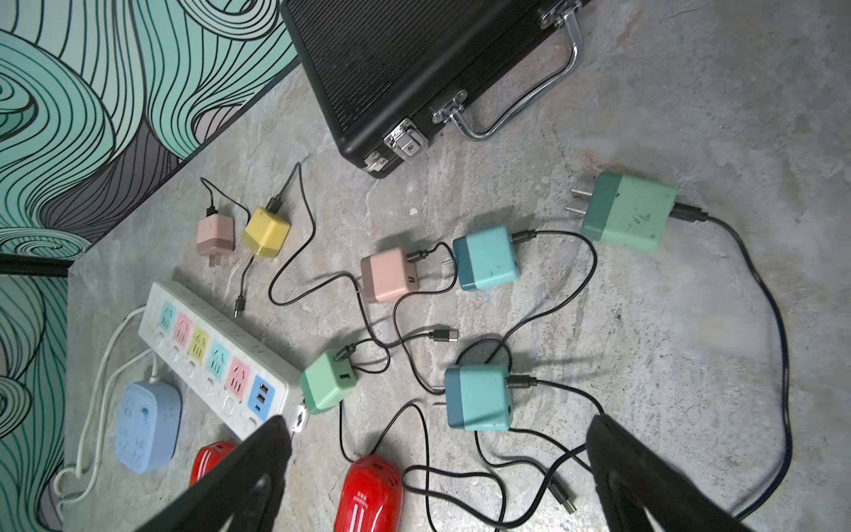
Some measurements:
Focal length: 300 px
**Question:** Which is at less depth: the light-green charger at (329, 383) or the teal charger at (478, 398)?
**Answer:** the teal charger

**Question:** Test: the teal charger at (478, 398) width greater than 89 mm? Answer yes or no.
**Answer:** no

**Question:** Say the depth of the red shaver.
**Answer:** 243 mm

